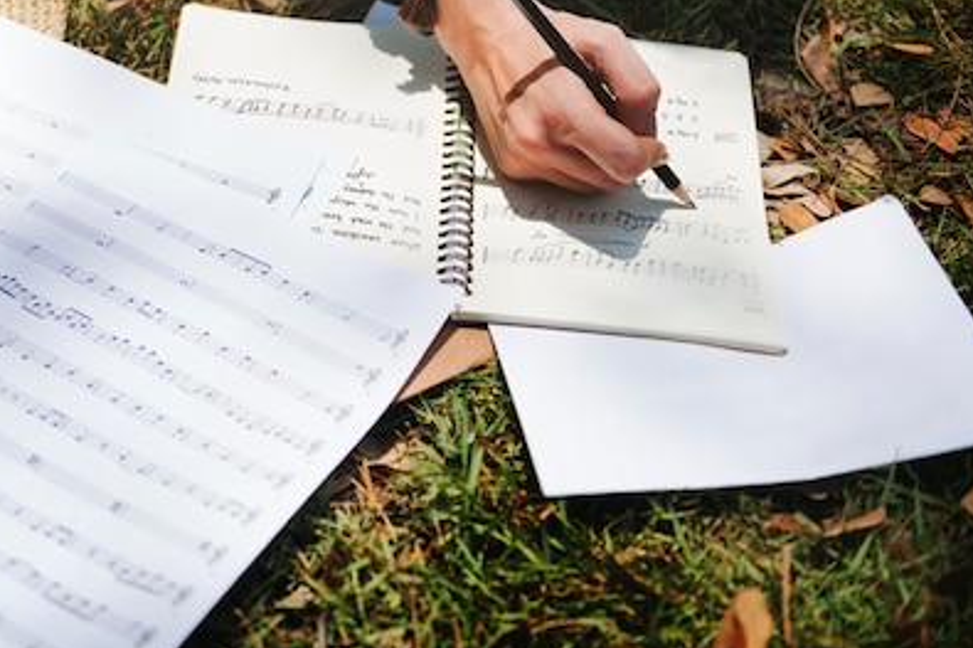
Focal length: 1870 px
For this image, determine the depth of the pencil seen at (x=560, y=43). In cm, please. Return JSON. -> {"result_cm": 76.6}
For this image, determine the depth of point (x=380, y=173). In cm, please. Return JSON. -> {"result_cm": 81.8}
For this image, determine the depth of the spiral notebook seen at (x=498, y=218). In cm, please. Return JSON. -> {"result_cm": 80.3}
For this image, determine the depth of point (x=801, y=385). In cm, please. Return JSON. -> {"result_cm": 75.5}
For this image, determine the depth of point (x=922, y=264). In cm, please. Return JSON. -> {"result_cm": 79.0}
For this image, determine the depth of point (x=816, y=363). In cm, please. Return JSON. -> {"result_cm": 76.1}
